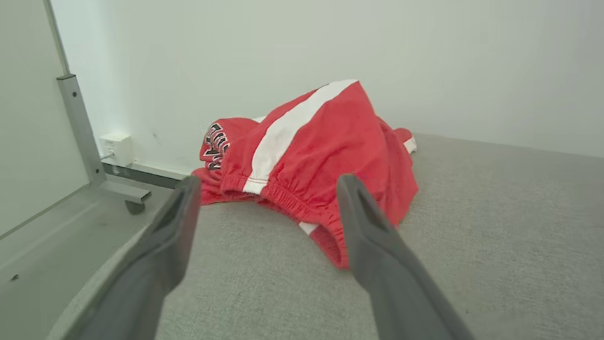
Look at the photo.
Depth estimate for the garment @ [306, 155], please. Use cm. Digits only.
=> 34.0
For the surface at [449, 171] and the surface at [466, 136], which is farther from the camera?
=> surface at [466, 136]
How far does the surface at [565, 167] lie from the point of view of this shot? Use cm. Digits only.
=> 43.5
Looking at this photo, what's the depth of the surface at [190, 120]? Use cm. Digits only.
=> 91.0
what's the real distance the surface at [449, 171] to the garment @ [306, 155]
Use cm. Digits only.
=> 18.8
What's the distance to the surface at [423, 106] from the camera position? Use cm. Digits only.
=> 71.1
is the camera less than 30cm away from the surface at [278, 13]
=> nope
Please report the distance between the lens and the surface at [453, 134]. Use cm. Digits only.
=> 71.2
